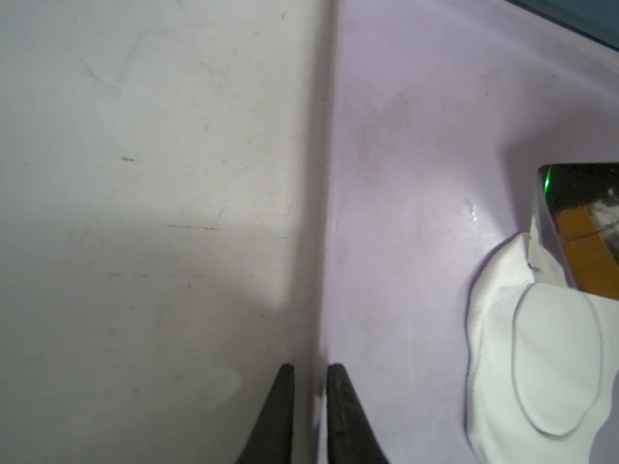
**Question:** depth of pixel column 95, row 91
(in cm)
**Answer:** 7.9 cm

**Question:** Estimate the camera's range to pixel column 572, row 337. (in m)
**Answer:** 0.145 m

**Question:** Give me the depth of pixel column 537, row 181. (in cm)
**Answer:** 13.4 cm

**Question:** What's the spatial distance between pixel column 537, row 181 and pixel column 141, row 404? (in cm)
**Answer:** 19.4 cm

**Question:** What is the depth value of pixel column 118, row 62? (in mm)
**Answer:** 81 mm

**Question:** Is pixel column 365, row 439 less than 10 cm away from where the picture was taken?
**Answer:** yes

